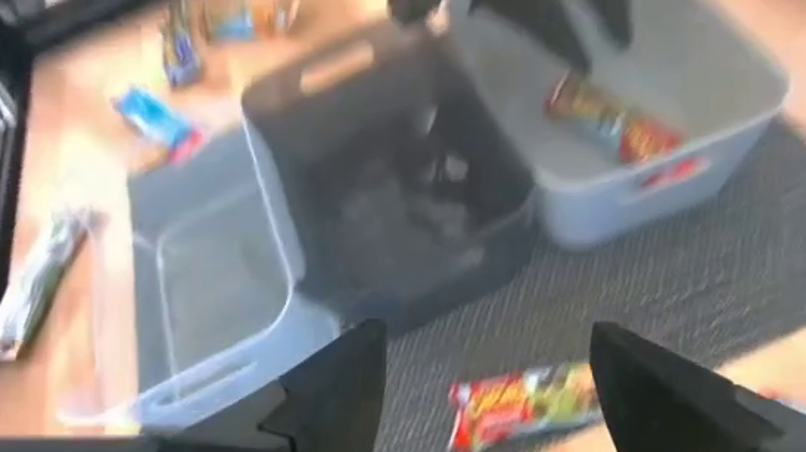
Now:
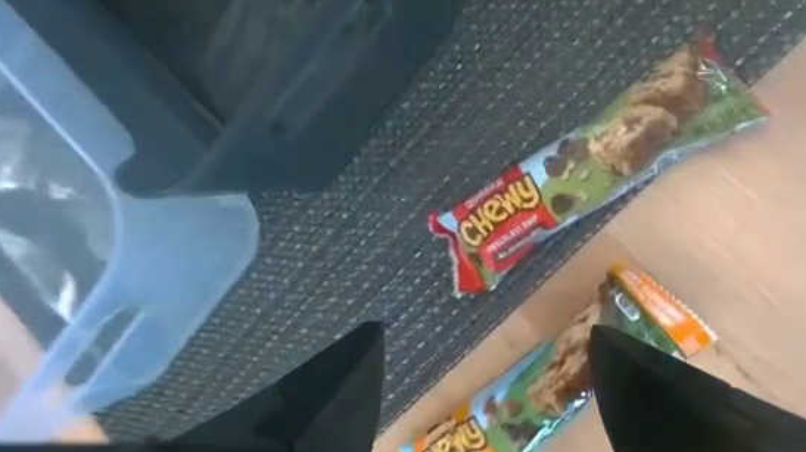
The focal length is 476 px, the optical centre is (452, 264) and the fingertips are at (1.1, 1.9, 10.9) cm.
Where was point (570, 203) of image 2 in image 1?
[544, 414]
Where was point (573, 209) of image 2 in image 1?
[544, 419]
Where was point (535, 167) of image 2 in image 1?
[531, 379]
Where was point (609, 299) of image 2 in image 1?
out of view
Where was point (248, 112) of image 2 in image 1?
[380, 285]
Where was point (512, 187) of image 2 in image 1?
[512, 386]
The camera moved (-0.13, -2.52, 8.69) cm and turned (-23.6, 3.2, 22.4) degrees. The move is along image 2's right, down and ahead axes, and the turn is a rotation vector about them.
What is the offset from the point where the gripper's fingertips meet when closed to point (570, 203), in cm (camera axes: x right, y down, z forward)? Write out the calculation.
Match in image 1: (544, 414)
Lens distortion: small
Corrected for the turn = (544, 414) rotated by (23.6, -3.2, -22.4) degrees = (526, 178)
Parallax in x = 526 - 570 = -44 px
Pixels from centre = 526 - 452 = 74 px
Depth = (focal length × move right - pixels from centre × move ahead) / parallax = (476 × (-0.13) - 74 × 8.69) / (-44) = (-61.88 - 643.06) / (-44) = -704.94 / (-44) = 16.0 cm
Right of the camera = (x - centre x) × depth / focal length = (570 - 452) × 16.0 / 476 = 4.0 cm
Down from the camera = (y - centre y) × depth / focal length = (203 - 264) × 16.0 / 476 = -2.1 cm
Offset = (right, down, depth) - fingertips = (4.0, -2.1, 16.0) - (1.1, 1.9, 10.9) = (2.9, -4.0, 5.1) cm
Between the fingers? no
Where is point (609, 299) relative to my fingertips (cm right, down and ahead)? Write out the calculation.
Match in image 1: out of view, so can't triangulate
Depth ≈ 16.5 cm
Right of the camera = (x - centre x) × depth / focal length = (609 - 452) × 16.5 / 476 = 5.4 cm
Down from the camera = (y - centre y) × depth / focal length = (299 - 264) × 16.5 / 476 = 1.2 cm
Offset = (right, down, depth) - fingertips = (5.4, 1.2, 16.5) - (1.1, 1.9, 10.9) = (4.3, -0.7, 5.6) cm
Between the fingers? no
